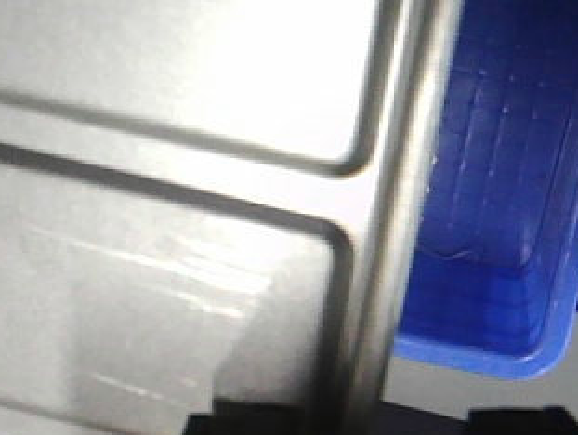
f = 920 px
Could you estimate how far point (56, 417) is from the camera? Reply in plain English. Answer: 12.5 cm from the camera.
Depth to point (207, 149), please. Reply in plain English. Answer: It's roughly 10.9 cm from the lens.
what is distance of point (132, 71) to the camera
Reply in plain English. Answer: 10.8 cm, roughly.
What's the z-distance of point (244, 328) from the camera? Reply in plain English. Answer: Its depth is about 11.5 cm.
Find the distance between point (313, 224) and the camera. Reply in plain English. Answer: About 10.9 cm from the camera.
